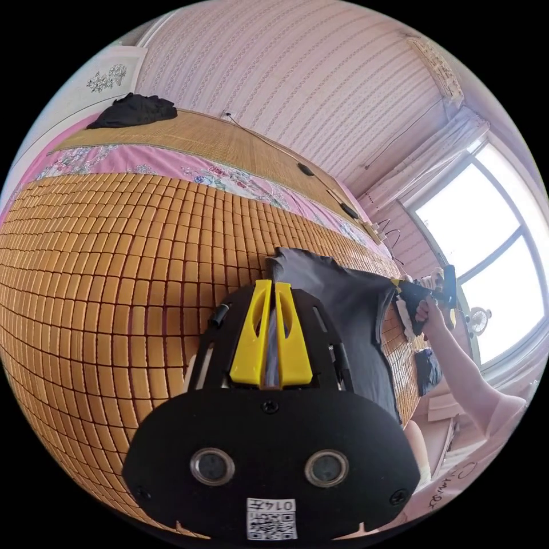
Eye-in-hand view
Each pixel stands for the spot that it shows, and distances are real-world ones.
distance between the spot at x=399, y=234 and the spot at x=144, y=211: 188.5 cm.
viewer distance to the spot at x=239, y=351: 7.0 cm.
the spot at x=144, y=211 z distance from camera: 23.4 cm.
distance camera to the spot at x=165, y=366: 16.1 cm.
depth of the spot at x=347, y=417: 4.0 cm.
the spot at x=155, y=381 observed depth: 14.5 cm.
